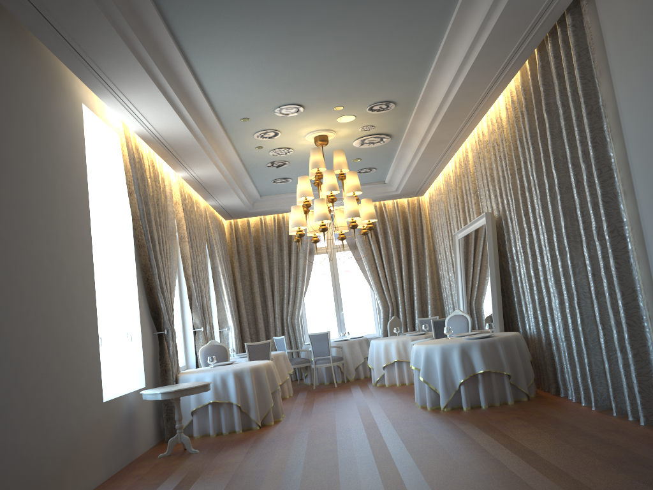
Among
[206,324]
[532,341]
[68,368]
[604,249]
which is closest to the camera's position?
[68,368]

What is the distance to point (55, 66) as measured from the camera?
577 centimetres

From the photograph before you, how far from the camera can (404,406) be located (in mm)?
7878

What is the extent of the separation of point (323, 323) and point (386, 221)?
24.7 ft

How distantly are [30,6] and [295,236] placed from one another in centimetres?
533

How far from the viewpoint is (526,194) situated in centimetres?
749

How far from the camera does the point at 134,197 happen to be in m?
7.47

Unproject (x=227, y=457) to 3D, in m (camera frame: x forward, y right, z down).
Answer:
(6.10, -1.07, 2.29)

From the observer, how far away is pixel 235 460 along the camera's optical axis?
5903 mm

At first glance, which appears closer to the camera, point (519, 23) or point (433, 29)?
point (519, 23)

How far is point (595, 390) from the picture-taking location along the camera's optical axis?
240 inches

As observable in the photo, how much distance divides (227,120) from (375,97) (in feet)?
7.03

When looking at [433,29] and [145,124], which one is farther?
[145,124]

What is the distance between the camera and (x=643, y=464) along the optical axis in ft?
13.5

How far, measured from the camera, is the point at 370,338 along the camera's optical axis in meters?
13.8

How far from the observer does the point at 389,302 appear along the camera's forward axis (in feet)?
44.7

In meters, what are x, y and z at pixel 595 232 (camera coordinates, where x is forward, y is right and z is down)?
(5.73, 2.73, -0.13)

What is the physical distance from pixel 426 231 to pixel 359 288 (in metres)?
7.09

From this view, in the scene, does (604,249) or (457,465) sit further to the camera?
(604,249)

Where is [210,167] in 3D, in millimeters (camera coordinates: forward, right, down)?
(9407, -1925, -1289)

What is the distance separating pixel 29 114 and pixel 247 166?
5556 millimetres

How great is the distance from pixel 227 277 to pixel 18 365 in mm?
8487

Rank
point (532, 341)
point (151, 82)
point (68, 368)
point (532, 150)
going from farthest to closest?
point (532, 341), point (532, 150), point (151, 82), point (68, 368)
